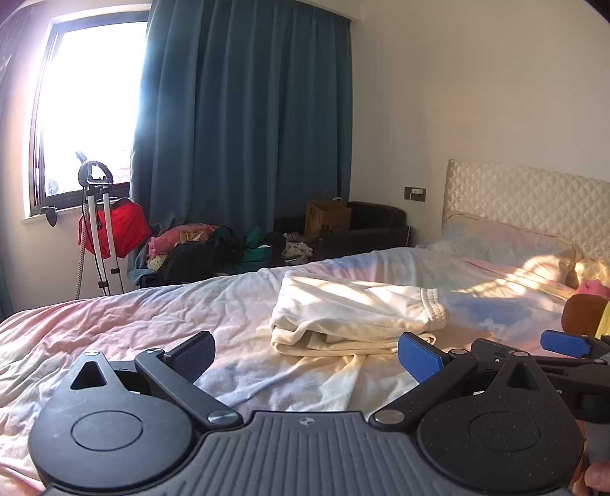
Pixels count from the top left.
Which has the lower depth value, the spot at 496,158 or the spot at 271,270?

spot at 271,270

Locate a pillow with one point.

503,244

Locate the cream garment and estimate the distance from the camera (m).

355,317, 0.559 meters

